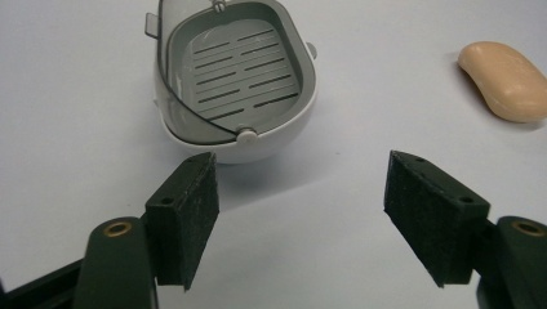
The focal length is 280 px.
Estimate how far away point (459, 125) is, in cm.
21.8
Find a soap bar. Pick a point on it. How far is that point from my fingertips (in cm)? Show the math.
Where the fingertips would meet: at (298, 170), depth ≈ 11.2 cm
Soap bar: at (512, 80), depth ≈ 21.9 cm
Ahead = object depth - fingertip depth = 21.9 - 11.2 = 10.7 cm
Right of the fingertips ≈ 17.9 cm
Down from the fingertips ≈ -6.5 cm
Distance = √(ahead² + right² + down²) = √(10.7² + 17.9² + (-6.5)²) = 21.8 cm
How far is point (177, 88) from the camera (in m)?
0.178
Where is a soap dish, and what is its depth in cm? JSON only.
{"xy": [235, 77], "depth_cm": 17.9}
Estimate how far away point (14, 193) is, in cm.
15.2
